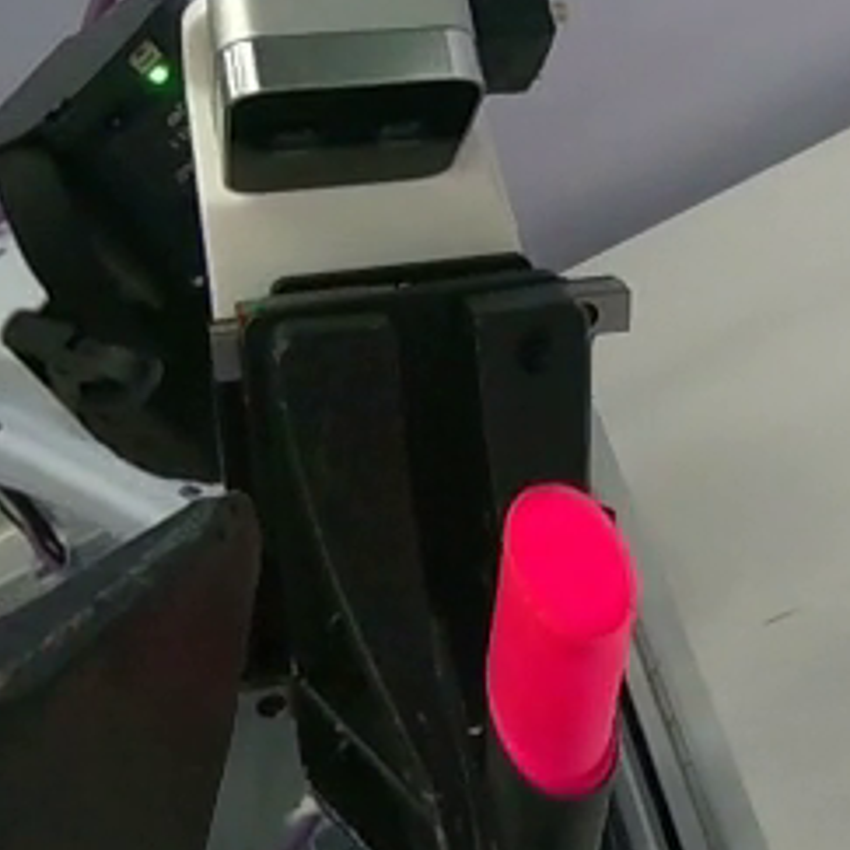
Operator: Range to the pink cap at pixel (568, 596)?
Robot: Roughly 0.172 meters.
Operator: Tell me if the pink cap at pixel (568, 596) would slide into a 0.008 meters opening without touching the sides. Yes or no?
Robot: No.
